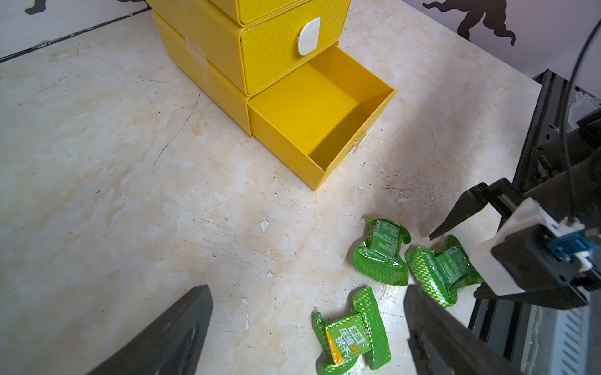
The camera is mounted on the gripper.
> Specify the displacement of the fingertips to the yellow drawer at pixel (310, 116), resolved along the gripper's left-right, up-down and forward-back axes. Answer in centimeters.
right: 1.2 centimetres, up: 1.9 centimetres and forward: 29.1 centimetres
